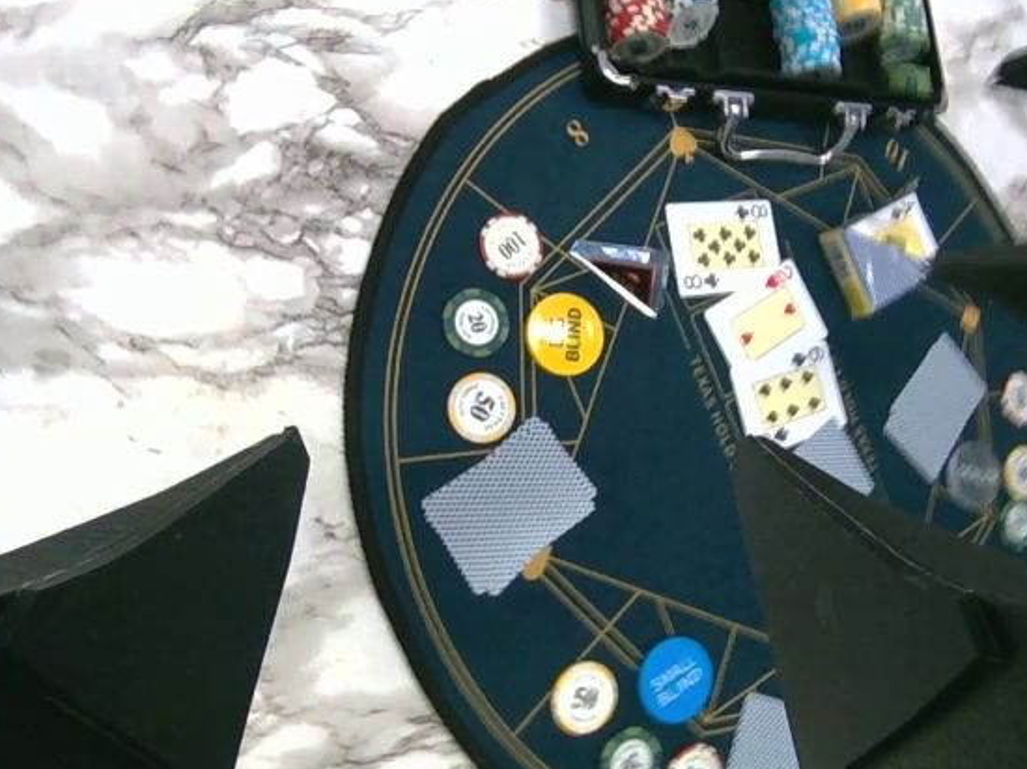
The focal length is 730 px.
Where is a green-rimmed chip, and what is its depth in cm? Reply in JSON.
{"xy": [477, 314], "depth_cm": 42.7}
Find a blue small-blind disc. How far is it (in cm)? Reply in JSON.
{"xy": [676, 682], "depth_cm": 44.9}
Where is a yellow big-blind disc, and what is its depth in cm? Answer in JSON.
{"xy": [564, 331], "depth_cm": 44.5}
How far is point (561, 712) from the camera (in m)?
0.419
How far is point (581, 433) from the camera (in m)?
0.446
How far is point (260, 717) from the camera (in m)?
0.366
